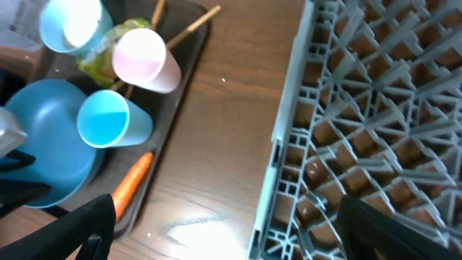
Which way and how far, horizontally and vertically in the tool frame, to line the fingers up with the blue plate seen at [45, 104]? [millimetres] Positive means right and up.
[-317, -56]
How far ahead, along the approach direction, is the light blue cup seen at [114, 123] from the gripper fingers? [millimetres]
235
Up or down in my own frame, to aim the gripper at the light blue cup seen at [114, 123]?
down
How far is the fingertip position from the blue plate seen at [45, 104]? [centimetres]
44.4
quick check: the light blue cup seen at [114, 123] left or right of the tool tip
left
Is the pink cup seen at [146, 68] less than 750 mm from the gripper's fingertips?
Yes
